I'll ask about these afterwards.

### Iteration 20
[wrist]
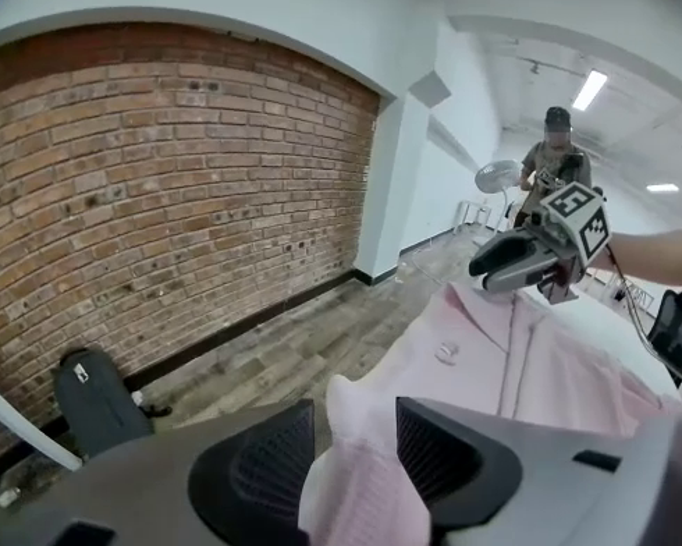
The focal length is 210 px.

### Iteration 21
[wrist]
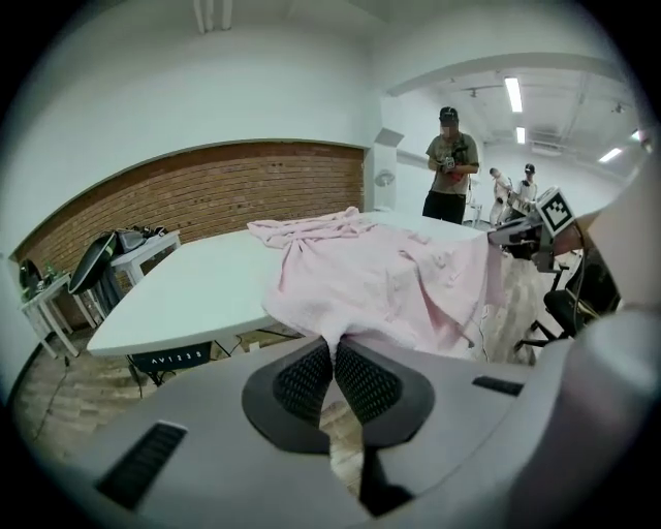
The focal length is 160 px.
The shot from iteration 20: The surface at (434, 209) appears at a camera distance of 269.3 cm.

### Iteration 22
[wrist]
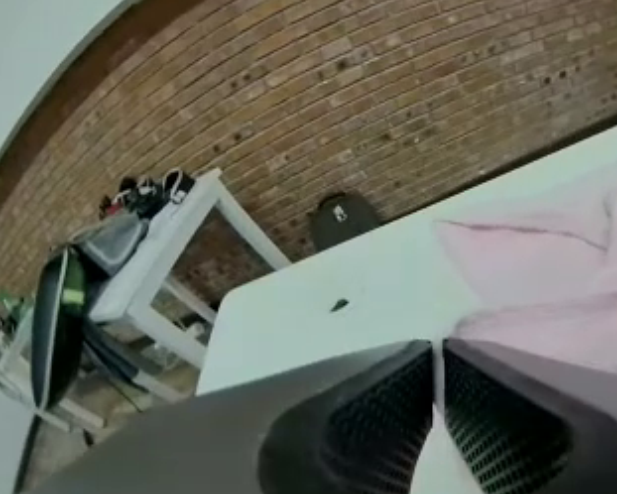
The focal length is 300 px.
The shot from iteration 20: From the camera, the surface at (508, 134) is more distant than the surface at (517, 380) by 382.3 cm.
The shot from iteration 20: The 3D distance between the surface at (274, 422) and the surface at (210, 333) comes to 116.1 cm.

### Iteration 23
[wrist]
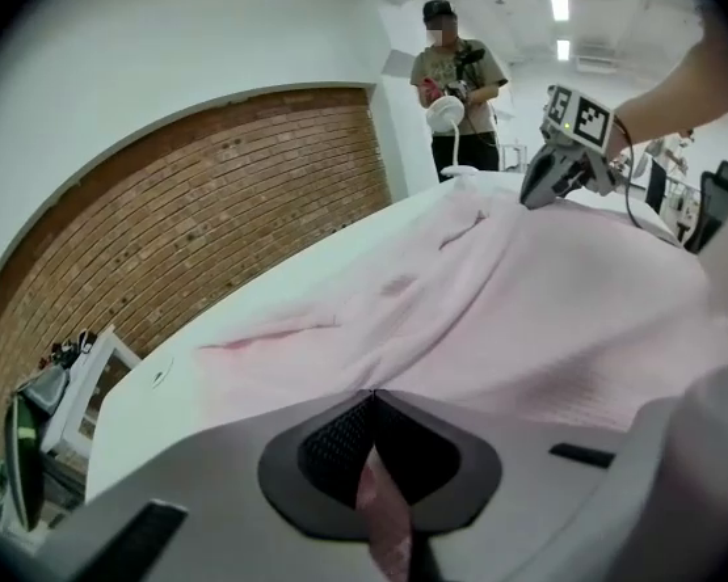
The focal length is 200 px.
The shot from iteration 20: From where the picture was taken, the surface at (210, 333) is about 98.5 cm away.
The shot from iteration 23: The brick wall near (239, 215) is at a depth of 97.6 cm.
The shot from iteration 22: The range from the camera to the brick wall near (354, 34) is 92.1 cm.
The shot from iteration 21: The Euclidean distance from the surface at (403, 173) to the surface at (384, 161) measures 61.8 cm.
